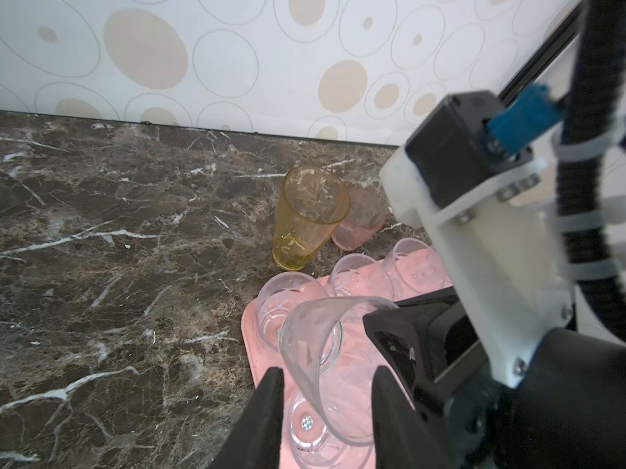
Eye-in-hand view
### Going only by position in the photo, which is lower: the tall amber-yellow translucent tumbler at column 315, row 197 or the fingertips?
The fingertips.

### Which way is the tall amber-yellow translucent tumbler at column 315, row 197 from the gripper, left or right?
Left.

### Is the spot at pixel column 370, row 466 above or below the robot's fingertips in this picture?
Below.

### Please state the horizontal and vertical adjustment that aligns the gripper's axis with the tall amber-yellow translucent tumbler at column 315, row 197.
Left: 10 millimetres / down: 23 millimetres.

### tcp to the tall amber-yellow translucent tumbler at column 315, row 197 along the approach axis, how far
256 millimetres.

